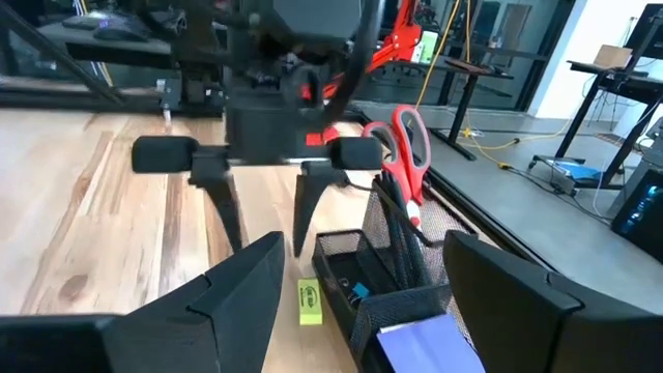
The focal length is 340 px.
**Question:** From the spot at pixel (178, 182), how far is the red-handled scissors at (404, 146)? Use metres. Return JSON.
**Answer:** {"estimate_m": 0.311}

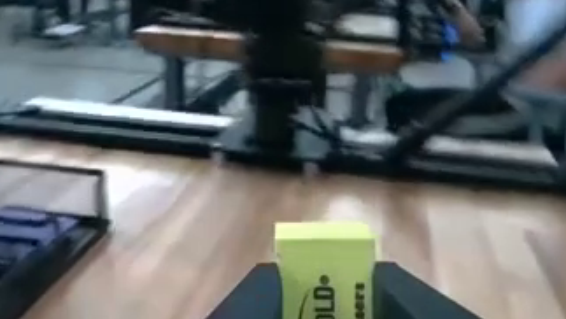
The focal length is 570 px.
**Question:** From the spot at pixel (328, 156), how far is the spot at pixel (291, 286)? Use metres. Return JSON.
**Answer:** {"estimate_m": 0.546}

